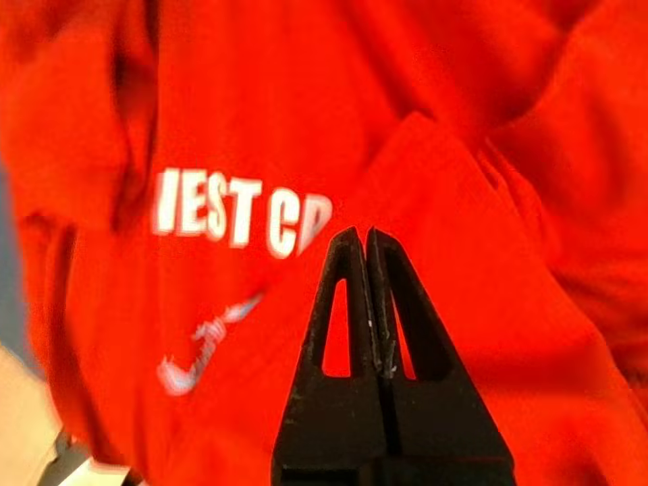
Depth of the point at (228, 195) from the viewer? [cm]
19.0 cm.
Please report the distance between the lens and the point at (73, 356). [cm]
21.7 cm.
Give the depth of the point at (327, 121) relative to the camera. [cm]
18.3 cm.
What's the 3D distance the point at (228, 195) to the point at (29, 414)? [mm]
1114 mm.
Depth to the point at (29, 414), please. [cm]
100.1 cm.
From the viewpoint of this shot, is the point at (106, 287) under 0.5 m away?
Yes.
